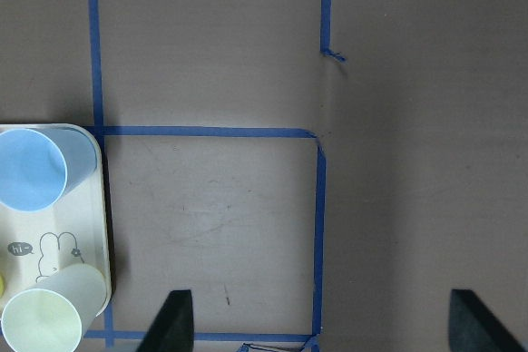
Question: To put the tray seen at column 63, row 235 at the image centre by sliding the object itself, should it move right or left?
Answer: right

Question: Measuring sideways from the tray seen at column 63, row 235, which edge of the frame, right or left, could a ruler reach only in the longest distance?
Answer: right

